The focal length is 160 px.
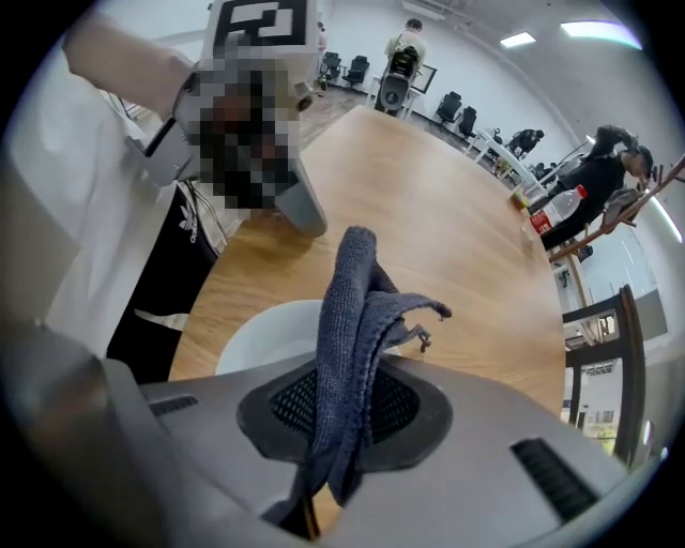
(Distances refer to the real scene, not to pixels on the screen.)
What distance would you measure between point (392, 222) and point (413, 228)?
0.102 ft

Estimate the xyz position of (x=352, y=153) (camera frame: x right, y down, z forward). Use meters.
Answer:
(0.013, -0.205, 0.247)

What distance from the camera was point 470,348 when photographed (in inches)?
5.89

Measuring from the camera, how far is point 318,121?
6.813 ft

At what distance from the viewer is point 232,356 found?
4.01 inches

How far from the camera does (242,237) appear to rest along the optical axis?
0.148 meters

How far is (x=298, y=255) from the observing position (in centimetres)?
15.3

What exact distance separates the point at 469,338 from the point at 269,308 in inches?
8.47

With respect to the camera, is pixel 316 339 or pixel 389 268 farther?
pixel 389 268

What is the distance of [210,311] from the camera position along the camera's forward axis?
0.115 metres

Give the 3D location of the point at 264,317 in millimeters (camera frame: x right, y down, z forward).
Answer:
(-63, 36, 118)

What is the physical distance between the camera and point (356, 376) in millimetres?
74

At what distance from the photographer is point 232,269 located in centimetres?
13.4

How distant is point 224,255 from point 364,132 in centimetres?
38.0

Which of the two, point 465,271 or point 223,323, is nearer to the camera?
point 223,323

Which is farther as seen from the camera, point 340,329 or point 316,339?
point 316,339

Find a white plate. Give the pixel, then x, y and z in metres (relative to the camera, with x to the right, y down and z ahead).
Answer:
[263, 334], at (-0.064, 0.050, 0.114)

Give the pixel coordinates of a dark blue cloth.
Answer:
(352, 304)

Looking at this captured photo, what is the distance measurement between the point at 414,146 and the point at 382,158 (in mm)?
168
